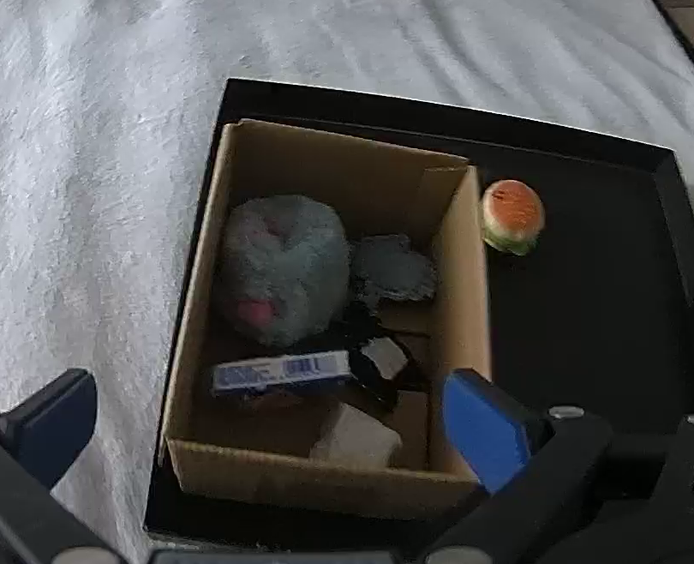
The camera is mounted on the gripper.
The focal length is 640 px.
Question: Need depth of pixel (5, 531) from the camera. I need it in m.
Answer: 0.063 m or so.

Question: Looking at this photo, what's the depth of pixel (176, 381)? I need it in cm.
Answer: Its depth is about 25.4 cm.

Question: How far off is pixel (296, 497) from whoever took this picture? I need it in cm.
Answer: Roughly 28.7 cm.

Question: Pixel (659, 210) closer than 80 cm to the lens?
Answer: yes

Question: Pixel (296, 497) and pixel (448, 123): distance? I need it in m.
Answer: About 0.307 m, straight-line.

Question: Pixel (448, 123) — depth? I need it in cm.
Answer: 47.5 cm, roughly.

